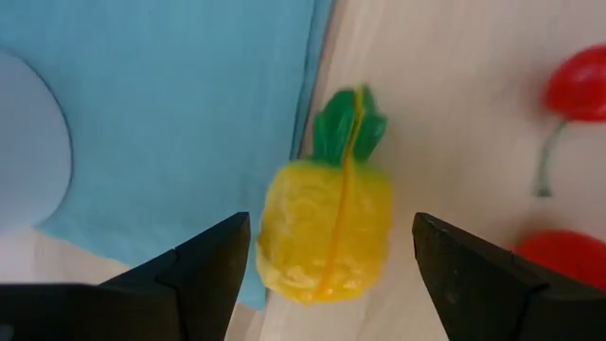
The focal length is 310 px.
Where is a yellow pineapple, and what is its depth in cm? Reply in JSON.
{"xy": [326, 223], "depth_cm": 9.4}
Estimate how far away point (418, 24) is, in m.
0.12
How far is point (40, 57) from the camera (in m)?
0.15
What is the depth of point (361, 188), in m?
0.10
